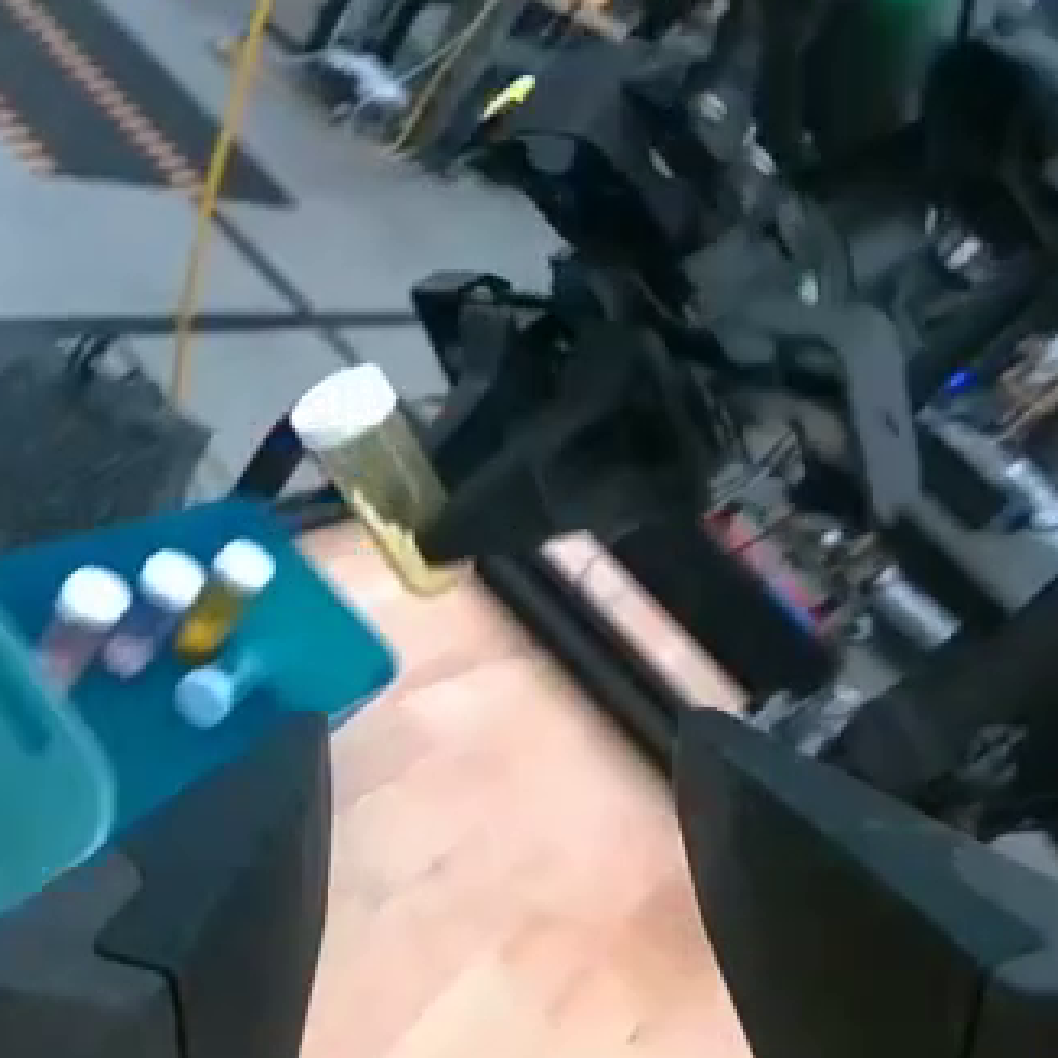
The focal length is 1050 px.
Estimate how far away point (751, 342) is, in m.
0.252
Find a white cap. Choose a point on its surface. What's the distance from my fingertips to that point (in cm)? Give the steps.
Where the fingertips would meet: at (511, 761), depth: about 11.0 cm
White cap: at (352, 400), depth: about 26.4 cm
Ahead = object depth - fingertip depth = 26.4 - 11.0 = 15.4 cm
Right of the fingertips: about -2.6 cm
Down from the fingertips: about -6.3 cm
Total distance = sqrt(ahead^2 + right^2 + down^2) = sqrt(15.4^2 + (-2.6)^2 + (-6.3)^2) = 16.8 cm
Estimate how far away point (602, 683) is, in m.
0.709
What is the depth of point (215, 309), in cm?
259.5
